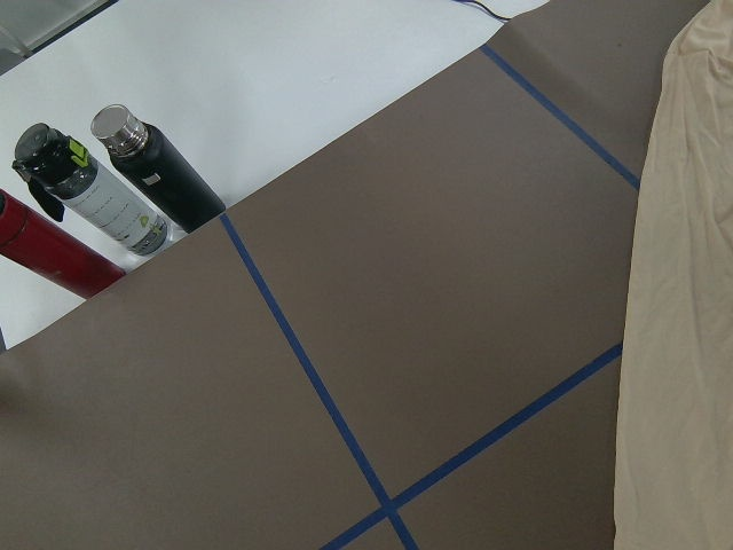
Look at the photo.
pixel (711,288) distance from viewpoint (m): 0.510
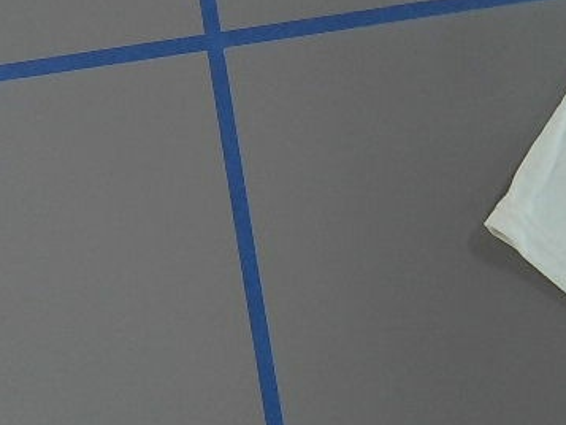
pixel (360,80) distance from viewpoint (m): 0.450
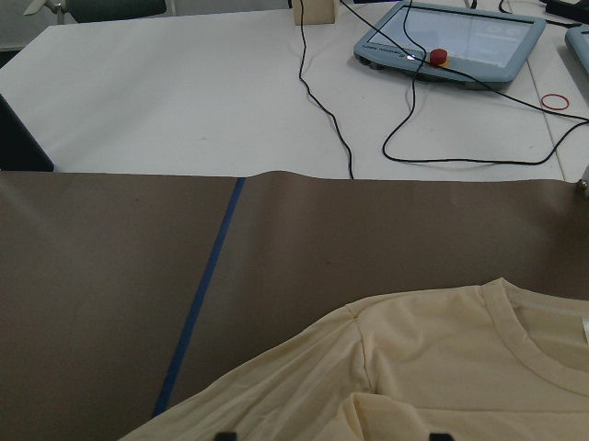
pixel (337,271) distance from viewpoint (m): 0.410
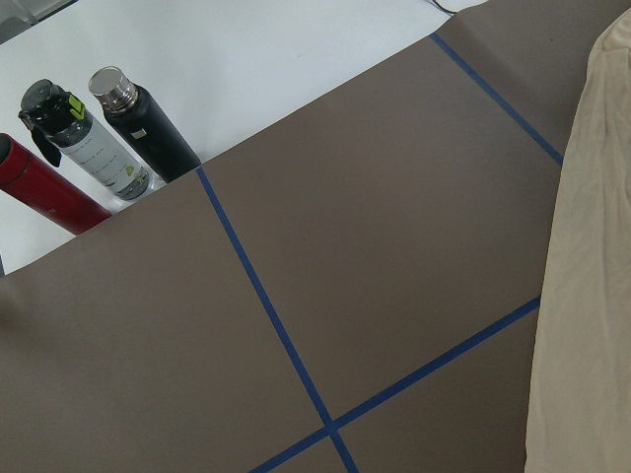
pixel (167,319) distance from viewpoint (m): 0.581
